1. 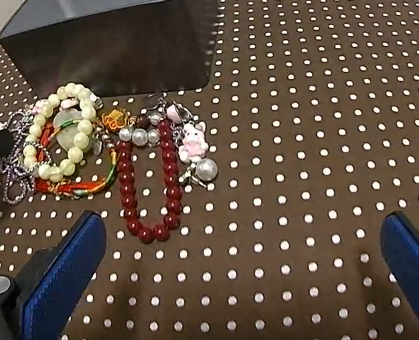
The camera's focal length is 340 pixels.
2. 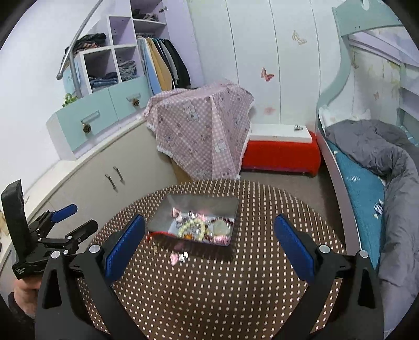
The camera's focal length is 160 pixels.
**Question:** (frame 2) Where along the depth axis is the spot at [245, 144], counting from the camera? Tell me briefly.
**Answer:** 51.8 inches.

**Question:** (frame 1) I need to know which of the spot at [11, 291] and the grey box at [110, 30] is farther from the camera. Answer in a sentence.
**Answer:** It's the grey box at [110, 30].

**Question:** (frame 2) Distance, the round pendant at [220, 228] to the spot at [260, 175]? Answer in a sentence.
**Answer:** The distance is about 49.0 inches.

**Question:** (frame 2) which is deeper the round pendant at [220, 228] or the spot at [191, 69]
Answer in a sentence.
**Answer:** The spot at [191, 69] sits farther back.

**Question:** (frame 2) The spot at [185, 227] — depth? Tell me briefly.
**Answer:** Maybe 12.2 inches.

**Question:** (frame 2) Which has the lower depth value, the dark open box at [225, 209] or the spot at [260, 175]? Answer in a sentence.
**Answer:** The closer one is the dark open box at [225, 209].

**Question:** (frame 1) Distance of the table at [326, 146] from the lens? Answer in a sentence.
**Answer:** Its depth is about 6.8 inches.

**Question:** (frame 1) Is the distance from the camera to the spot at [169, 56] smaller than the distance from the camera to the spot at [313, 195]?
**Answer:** no

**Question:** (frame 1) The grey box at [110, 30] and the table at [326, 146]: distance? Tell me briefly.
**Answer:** approx 5.4 inches

